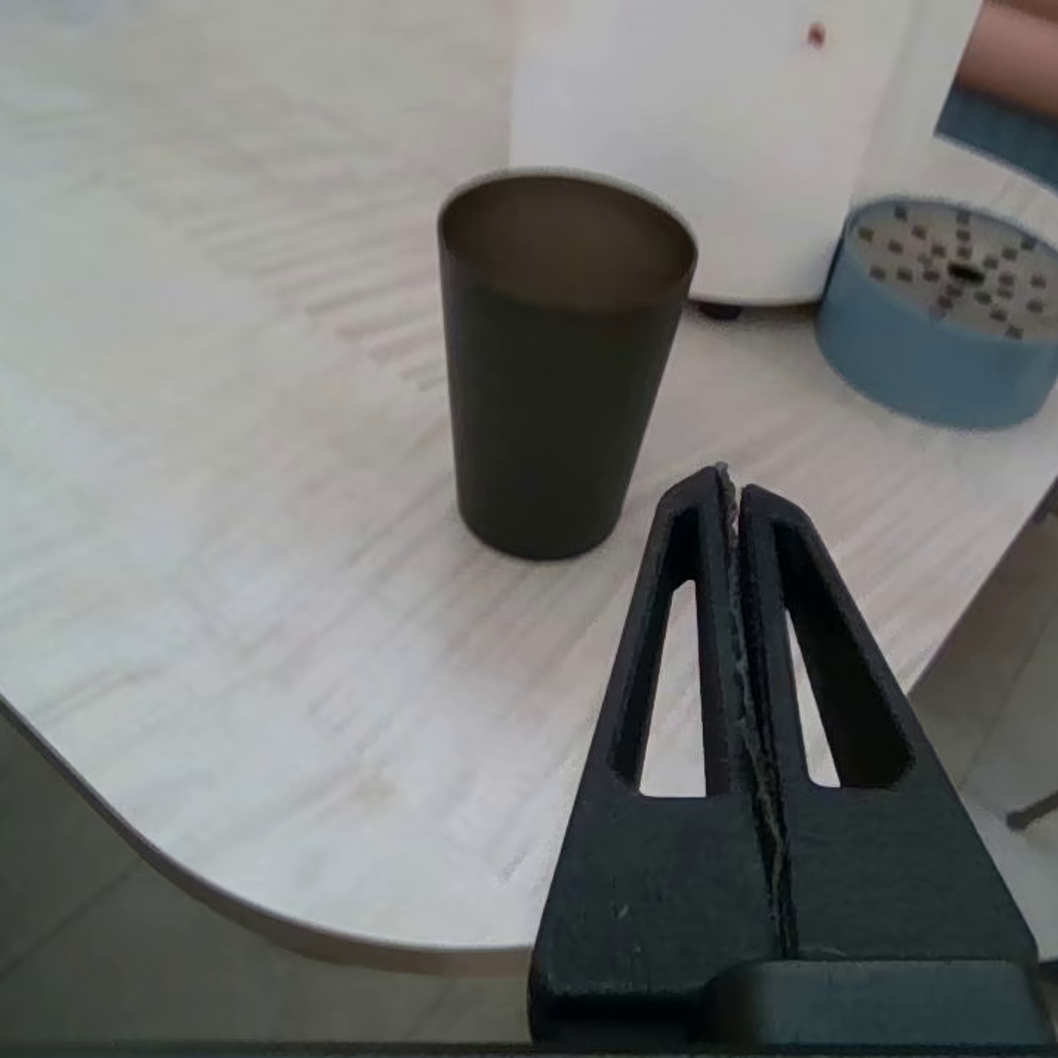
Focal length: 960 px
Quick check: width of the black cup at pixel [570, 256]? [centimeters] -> 7.1 cm or so.
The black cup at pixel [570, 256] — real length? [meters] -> around 0.136 m
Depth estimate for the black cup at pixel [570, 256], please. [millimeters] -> 327 mm from the camera.
